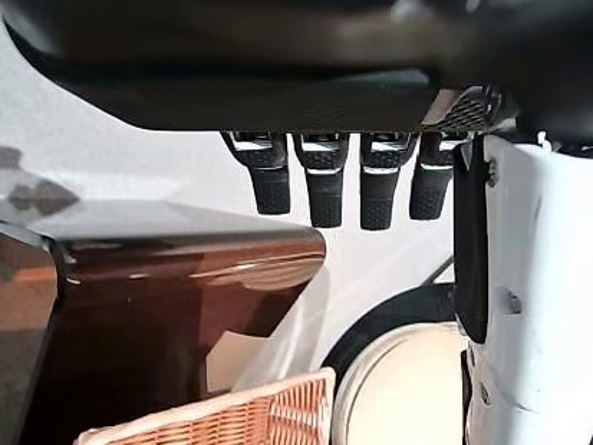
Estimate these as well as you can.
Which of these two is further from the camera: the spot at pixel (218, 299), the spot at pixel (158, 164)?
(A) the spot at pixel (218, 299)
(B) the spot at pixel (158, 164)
(B)
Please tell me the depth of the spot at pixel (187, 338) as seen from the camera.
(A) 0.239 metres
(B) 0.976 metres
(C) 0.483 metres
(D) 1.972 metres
(C)
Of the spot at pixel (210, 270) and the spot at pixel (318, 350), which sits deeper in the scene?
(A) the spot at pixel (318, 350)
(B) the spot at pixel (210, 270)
(A)
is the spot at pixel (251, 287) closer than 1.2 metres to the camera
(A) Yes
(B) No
(A)
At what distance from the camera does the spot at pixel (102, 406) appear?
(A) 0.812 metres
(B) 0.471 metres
(B)
